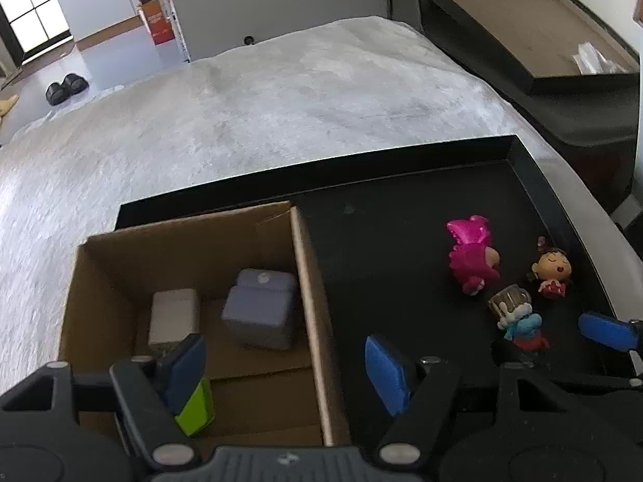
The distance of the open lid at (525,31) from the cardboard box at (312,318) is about 0.68 metres.
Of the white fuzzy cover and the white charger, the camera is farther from the white fuzzy cover.
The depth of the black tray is 0.33 metres.
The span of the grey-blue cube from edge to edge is 0.05 metres.
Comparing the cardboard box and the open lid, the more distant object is the open lid.
